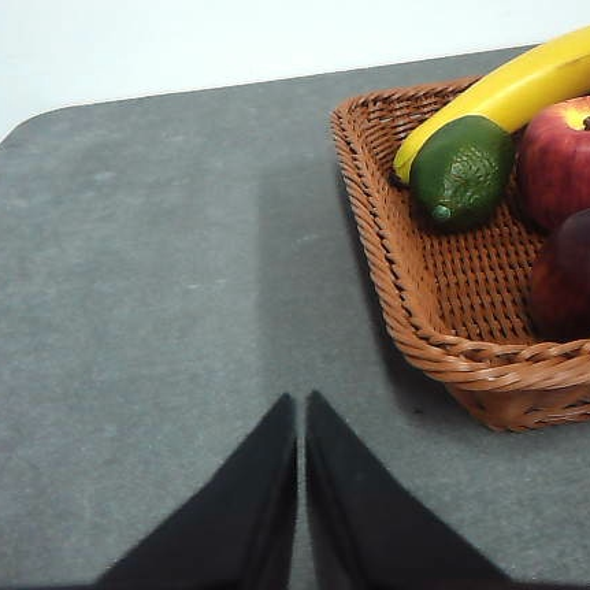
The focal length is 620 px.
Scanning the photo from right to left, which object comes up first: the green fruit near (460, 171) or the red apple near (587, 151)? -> the red apple
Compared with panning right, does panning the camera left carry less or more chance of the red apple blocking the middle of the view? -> less
